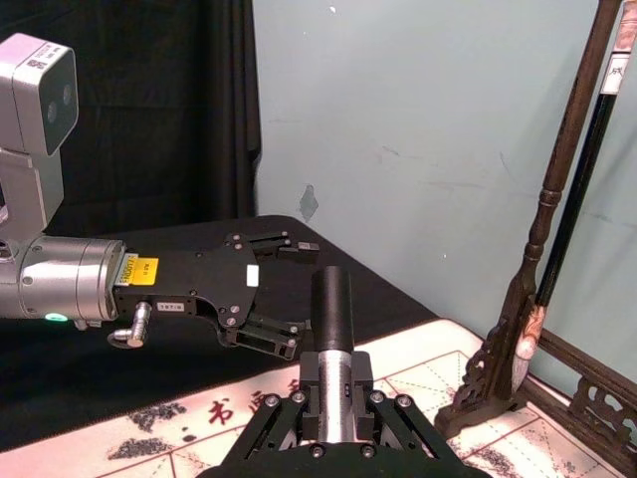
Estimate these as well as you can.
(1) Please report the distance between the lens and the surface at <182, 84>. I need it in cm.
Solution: 80.2 centimetres
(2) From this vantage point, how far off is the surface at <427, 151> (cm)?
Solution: 48.8 centimetres
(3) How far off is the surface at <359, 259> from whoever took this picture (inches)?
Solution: 25.1 inches
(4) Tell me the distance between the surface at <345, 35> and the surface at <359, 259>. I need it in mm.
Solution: 344 millimetres
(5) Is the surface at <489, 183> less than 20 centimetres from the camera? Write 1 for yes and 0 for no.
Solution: 0
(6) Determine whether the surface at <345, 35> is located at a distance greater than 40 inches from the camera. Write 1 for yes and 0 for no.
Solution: 0
